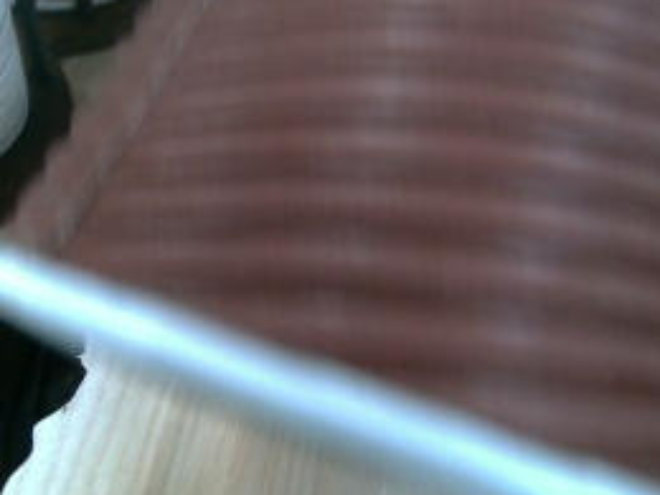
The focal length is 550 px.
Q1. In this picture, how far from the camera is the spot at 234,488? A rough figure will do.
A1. ~7 inches

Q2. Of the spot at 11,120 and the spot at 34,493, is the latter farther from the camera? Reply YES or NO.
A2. NO

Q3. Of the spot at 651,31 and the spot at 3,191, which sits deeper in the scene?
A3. the spot at 3,191

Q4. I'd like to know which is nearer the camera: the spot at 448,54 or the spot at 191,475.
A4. the spot at 448,54

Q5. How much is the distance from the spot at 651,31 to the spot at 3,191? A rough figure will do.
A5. ~7 inches

